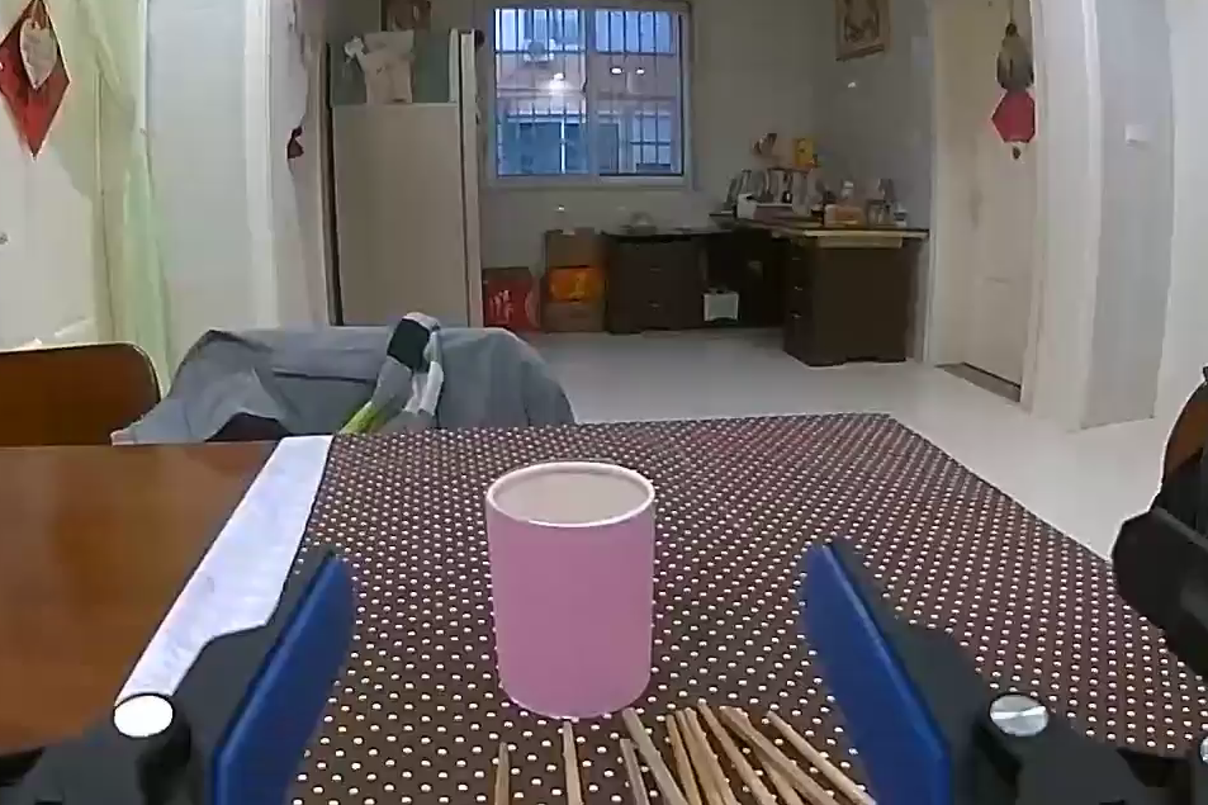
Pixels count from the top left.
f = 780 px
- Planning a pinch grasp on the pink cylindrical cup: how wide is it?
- Close to 3.0 in.
